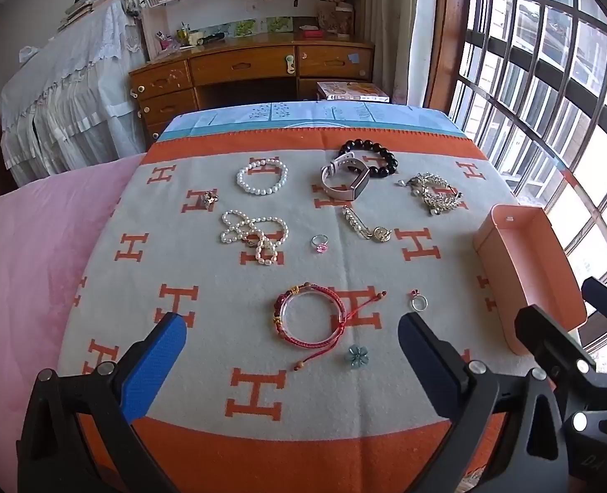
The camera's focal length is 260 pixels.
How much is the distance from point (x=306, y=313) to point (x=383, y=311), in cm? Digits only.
7.1

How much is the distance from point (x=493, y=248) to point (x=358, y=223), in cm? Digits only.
16.4

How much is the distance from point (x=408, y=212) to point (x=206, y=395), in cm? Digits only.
29.6

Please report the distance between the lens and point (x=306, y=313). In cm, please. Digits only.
22.6

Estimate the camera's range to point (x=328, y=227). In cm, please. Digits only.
28.6

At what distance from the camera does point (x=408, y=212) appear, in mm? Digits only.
299

